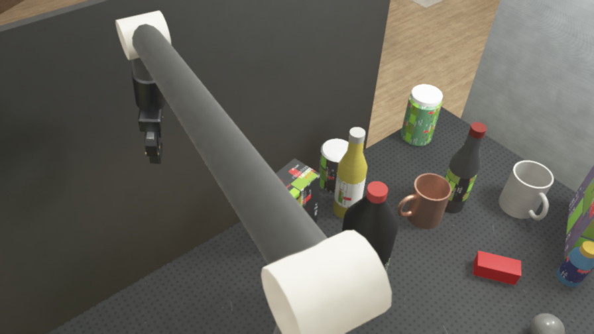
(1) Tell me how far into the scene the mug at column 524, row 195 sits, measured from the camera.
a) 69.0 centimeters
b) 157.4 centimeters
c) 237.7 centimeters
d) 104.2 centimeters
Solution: d)
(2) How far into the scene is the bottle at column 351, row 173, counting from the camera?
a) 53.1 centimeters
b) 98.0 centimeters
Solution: b)
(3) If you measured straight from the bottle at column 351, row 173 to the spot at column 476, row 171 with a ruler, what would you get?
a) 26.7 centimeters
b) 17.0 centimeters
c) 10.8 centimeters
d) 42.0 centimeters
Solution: a)
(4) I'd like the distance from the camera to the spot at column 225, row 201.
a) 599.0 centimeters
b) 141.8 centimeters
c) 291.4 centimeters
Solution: b)
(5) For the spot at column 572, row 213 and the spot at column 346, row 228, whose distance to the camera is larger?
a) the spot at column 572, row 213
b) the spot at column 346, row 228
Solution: a)
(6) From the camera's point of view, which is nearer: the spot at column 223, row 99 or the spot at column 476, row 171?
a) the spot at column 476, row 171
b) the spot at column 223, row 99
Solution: a)
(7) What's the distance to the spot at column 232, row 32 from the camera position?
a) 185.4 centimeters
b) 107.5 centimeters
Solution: b)
